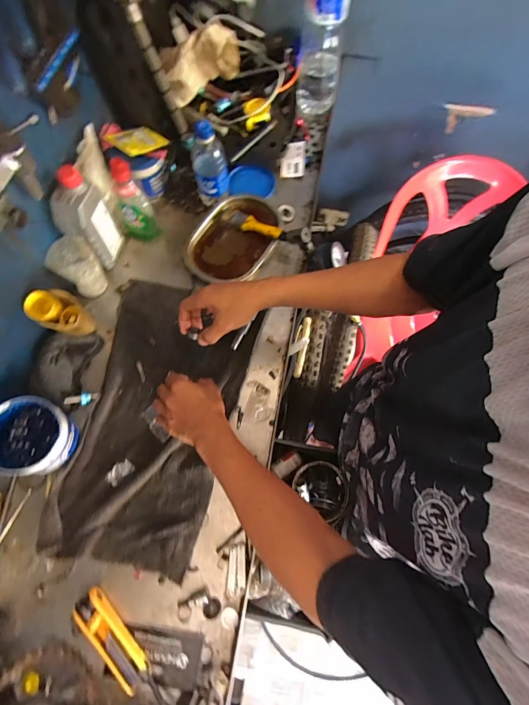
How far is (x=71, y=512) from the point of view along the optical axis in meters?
0.51

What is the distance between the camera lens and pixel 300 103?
830 millimetres

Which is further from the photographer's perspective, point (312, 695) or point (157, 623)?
point (312, 695)

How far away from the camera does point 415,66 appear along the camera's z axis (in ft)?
2.68

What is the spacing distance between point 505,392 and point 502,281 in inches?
3.43

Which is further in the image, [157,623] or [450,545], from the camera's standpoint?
[157,623]

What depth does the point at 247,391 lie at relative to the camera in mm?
593

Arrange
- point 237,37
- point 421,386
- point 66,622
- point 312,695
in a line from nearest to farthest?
point 421,386 → point 66,622 → point 237,37 → point 312,695

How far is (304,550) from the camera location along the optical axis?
1.100 feet

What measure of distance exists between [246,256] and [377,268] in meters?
0.31

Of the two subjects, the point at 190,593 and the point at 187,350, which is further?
the point at 187,350

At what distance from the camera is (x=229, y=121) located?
0.75 meters

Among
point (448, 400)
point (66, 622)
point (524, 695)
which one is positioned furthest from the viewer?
point (66, 622)

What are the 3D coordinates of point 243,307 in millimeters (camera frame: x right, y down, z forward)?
(-31, -66, 496)

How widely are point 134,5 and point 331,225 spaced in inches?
39.27

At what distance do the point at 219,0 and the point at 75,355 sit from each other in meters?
0.80

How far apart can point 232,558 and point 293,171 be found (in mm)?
773

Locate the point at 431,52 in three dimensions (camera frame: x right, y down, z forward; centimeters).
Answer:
(38.5, -69.1, 77.9)

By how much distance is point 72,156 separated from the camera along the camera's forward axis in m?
0.56

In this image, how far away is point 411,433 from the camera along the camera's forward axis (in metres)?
0.31

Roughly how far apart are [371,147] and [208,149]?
675mm

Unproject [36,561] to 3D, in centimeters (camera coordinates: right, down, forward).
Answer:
(-33.5, 30.7, 49.6)

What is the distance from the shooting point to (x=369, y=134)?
1.02 metres
